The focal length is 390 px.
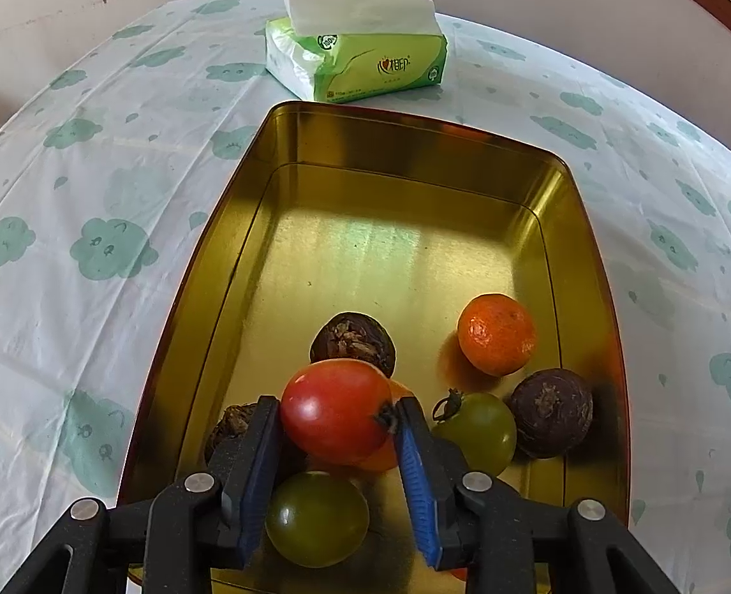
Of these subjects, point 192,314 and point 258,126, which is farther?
point 258,126

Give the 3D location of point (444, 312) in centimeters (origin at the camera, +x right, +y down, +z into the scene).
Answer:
(4.0, 0.8, 19.7)

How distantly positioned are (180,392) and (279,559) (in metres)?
0.079

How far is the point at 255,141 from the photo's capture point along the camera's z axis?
6.98 inches

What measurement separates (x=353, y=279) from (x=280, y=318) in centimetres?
4.2

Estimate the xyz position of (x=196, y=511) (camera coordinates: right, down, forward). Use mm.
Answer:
(-32, 41, 62)

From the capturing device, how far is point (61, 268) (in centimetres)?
18.3

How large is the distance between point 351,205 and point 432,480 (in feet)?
0.587

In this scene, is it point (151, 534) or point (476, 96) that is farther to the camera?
point (476, 96)

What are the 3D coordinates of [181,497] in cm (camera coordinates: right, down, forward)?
(-3.6, 4.0, 6.4)

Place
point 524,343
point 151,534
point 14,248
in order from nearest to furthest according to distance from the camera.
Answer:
point 151,534 → point 524,343 → point 14,248

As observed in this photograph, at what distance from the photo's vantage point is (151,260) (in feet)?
0.634

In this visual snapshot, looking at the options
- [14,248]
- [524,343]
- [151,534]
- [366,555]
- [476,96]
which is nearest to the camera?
[151,534]

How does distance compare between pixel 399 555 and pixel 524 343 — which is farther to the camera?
pixel 524 343

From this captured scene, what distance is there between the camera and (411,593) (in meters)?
0.126

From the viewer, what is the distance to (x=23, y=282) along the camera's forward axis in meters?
0.175

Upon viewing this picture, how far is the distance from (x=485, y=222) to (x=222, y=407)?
181 millimetres

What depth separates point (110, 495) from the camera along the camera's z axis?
0.129 meters

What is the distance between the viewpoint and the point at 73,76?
1.026 feet

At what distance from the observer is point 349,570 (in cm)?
12.9

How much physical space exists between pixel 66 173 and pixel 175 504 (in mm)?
284

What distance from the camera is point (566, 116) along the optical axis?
337mm

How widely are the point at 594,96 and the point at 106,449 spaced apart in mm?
577
